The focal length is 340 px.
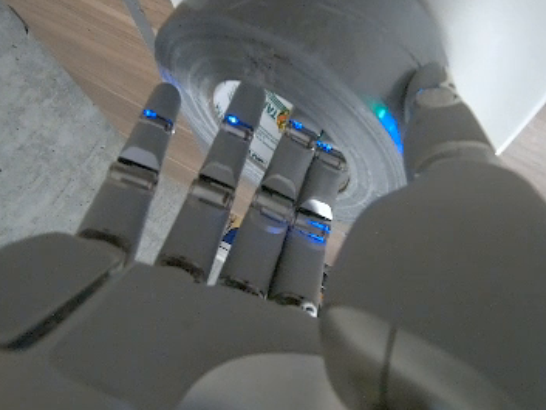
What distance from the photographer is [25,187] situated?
538 millimetres

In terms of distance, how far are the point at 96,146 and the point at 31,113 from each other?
0.454 ft

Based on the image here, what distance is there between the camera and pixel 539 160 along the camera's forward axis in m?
0.19

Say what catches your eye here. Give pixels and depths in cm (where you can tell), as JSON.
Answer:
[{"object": "tape roll", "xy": [273, 6]}, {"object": "plate", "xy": [537, 47], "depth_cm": 12.4}]

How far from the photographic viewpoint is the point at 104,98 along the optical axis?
0.53m

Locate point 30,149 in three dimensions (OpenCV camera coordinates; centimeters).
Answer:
(-34.2, -7.3, 51.5)

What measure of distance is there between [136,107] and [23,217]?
25.2cm

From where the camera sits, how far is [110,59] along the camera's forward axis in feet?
1.30

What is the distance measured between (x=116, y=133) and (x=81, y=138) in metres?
0.08

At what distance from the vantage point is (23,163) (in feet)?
1.70

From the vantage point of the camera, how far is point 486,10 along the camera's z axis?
12.3cm

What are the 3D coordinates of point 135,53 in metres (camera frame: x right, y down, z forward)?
(-0.134, -0.138, 0.349)

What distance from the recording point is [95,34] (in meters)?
0.36

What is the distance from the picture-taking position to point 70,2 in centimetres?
32.9
